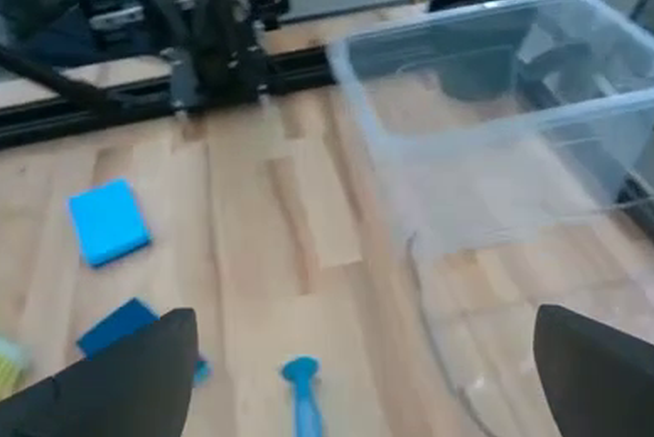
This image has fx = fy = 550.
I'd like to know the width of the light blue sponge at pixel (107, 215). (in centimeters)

6

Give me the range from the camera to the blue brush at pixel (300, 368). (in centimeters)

41

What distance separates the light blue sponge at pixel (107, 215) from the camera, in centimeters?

56

